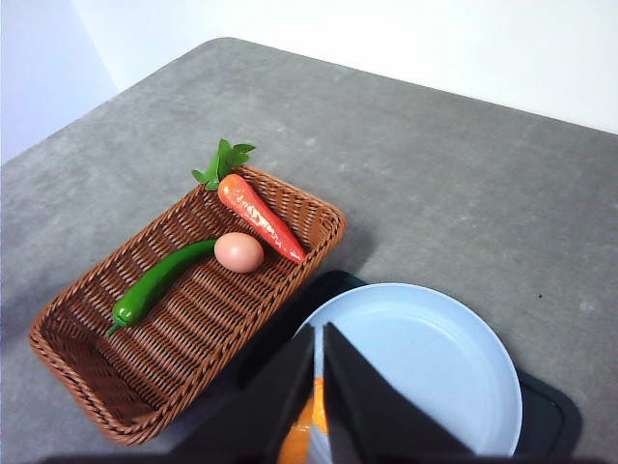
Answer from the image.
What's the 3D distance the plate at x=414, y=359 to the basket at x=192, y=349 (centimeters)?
around 21.8cm

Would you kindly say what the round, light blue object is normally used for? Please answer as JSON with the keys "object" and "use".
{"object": "plate", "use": "serving or holding food"}

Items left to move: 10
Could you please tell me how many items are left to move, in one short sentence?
There are 10 items left to move.

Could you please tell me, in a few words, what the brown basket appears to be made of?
Woven wicker or wicker-like plastic

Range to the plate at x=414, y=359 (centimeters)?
around 40.3cm

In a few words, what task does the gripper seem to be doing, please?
Picking up or placing an orange item

